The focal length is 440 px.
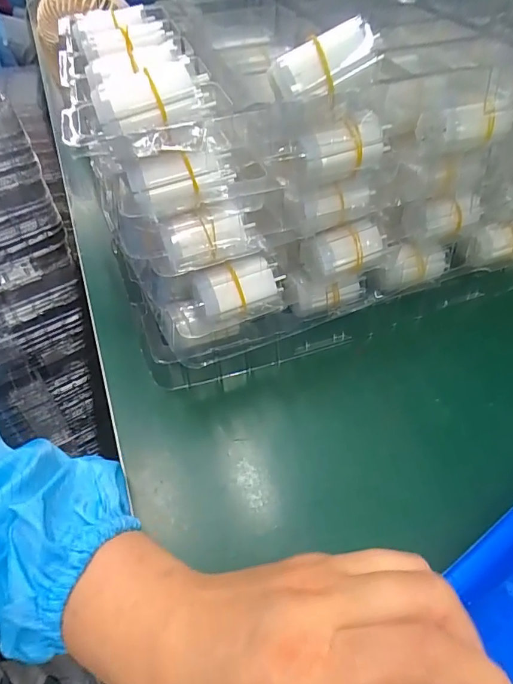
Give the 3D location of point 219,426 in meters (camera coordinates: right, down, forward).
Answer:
(-0.034, 0.077, 0.401)

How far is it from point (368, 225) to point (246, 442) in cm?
22.3

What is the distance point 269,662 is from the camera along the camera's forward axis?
0.147m

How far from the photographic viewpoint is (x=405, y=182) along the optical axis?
0.326 meters

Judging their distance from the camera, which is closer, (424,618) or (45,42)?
(424,618)

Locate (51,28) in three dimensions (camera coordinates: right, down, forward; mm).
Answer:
(-295, -450, 632)

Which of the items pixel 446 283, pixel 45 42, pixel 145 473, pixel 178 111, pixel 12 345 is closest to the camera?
pixel 178 111

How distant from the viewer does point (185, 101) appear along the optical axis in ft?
0.780

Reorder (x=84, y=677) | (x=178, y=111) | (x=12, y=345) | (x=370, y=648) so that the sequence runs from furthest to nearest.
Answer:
(x=12, y=345)
(x=84, y=677)
(x=178, y=111)
(x=370, y=648)

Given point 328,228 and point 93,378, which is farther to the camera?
point 93,378

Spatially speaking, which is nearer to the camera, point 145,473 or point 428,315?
point 428,315

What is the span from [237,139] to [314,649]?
10.83 inches

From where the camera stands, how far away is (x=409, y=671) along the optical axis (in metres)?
0.138

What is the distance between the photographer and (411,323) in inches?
15.03

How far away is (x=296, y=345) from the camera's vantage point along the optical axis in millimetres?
359

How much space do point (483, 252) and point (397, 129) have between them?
0.477 ft

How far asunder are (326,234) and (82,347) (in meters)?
0.484

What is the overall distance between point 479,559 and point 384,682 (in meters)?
0.116

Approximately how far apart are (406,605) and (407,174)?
0.908 feet

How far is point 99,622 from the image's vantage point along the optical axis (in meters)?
0.186

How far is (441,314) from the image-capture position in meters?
0.390

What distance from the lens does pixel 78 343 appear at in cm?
67.0

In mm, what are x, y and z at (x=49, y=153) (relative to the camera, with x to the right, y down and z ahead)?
(-679, -620, 1443)
